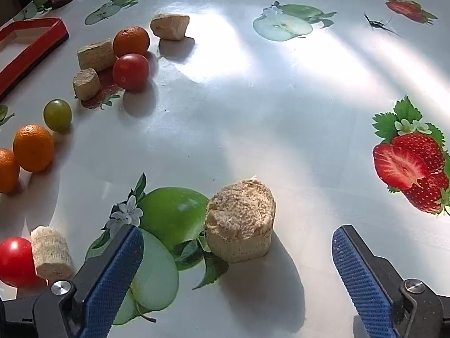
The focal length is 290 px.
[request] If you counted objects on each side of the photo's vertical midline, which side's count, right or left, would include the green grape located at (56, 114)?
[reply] left
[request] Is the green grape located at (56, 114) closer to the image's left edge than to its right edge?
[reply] yes
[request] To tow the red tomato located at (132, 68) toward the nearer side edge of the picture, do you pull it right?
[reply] no
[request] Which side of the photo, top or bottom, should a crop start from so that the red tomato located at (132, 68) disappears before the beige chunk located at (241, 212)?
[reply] top
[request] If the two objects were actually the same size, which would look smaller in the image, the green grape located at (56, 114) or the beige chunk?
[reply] the green grape
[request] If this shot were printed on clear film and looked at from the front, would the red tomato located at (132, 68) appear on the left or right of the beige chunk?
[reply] left
